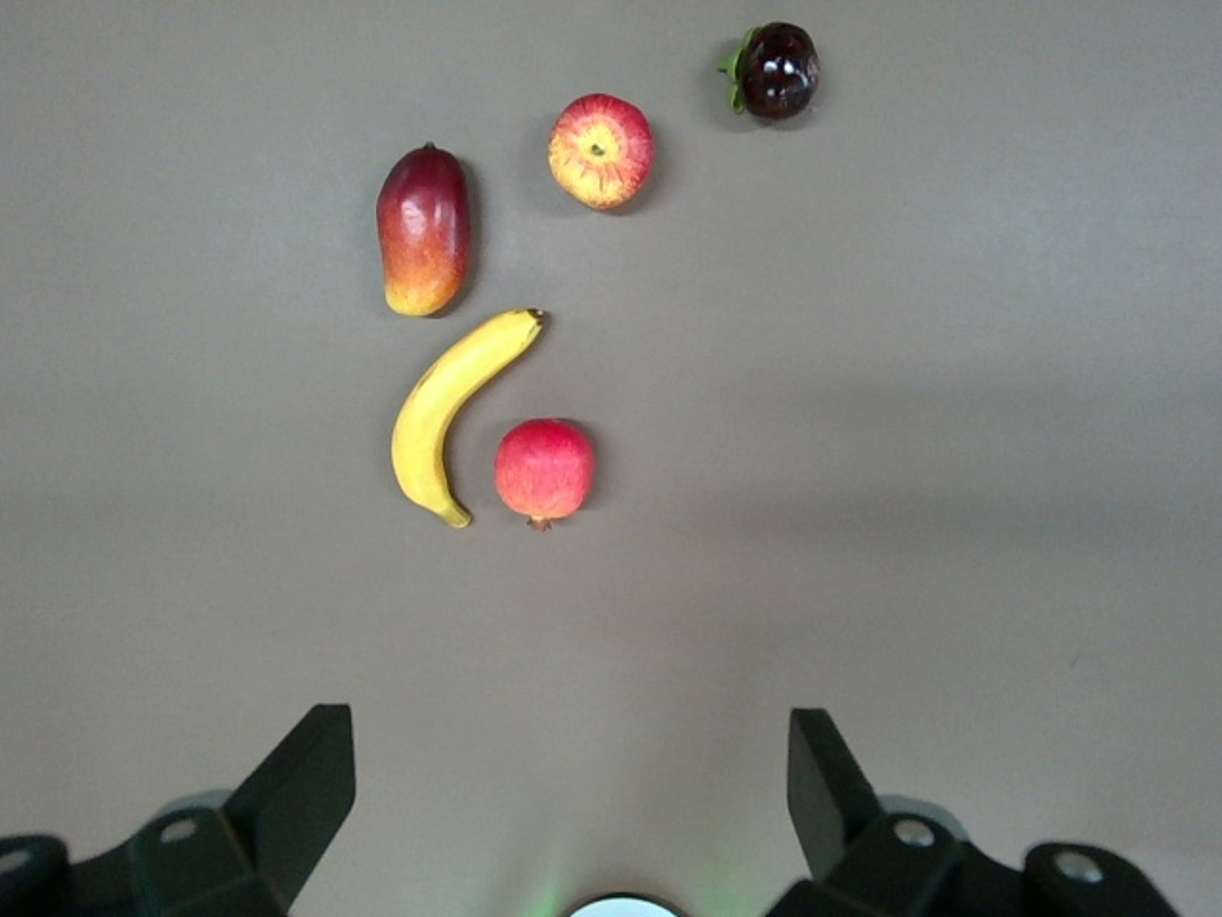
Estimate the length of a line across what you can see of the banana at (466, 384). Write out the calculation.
Actual span: about 16.3 cm
Endpoints: (420, 504), (493, 315)
Span in the image = sqrt((493 - 420)^2 + (504 - 315)^2) = 203 px
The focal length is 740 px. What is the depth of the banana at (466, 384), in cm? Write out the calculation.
Depth = focal length * actual span / span in the image = 740 * 16.3 / 203 = 59.4 cm
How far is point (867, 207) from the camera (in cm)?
56.1
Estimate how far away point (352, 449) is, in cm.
62.6
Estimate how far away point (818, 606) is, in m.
0.634
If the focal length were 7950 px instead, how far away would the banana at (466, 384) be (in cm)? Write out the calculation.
Depth = focal length * actual span / span in the image = 7950 * 16.3 / 203 = 638.3 cm
